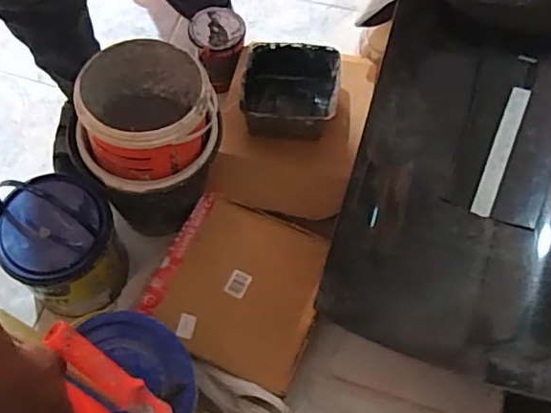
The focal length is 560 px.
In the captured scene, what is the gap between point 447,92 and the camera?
2.962 ft

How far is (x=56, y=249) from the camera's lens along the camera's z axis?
0.79 m

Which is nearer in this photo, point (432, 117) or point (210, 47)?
point (432, 117)

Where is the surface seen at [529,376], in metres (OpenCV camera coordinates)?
(0.301, 0.206, 0.727)

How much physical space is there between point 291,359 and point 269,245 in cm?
19.1

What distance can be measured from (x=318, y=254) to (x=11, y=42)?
0.81m

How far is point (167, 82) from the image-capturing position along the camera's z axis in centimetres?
88.1

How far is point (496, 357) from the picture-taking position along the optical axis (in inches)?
28.98

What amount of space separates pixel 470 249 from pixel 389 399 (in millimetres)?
290

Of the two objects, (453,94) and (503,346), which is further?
(453,94)

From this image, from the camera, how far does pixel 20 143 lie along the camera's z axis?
1.06 metres

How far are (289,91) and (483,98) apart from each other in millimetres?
319

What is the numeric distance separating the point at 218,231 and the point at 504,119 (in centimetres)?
46.7

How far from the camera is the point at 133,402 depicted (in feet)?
1.89

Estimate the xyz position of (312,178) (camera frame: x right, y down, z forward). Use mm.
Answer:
(58, -48, 983)

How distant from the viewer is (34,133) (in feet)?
3.54

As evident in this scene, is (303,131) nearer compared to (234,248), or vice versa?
(234,248)

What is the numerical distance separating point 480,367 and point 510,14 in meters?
0.53

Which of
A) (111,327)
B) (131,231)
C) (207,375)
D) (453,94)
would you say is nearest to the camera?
(111,327)

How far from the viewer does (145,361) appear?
0.73 metres

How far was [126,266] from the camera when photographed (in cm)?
99.0

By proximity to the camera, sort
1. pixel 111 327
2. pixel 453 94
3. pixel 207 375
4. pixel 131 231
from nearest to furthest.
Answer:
pixel 111 327, pixel 207 375, pixel 453 94, pixel 131 231

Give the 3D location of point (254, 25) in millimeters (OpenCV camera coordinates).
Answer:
(-54, -403, 1261)
